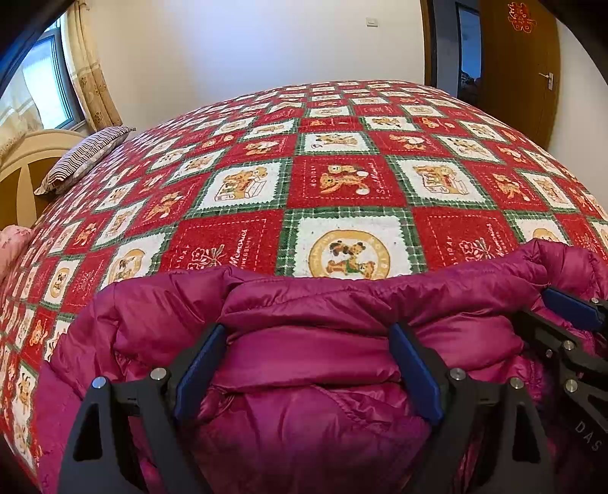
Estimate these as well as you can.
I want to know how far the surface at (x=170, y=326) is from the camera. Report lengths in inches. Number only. 4.3
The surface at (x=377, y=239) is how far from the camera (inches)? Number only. 6.1
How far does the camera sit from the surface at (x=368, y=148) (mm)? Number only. 249
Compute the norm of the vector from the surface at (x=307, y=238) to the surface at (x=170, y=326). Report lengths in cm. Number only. 10.6
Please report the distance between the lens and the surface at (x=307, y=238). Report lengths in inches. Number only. 6.5
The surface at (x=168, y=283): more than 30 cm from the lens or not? no
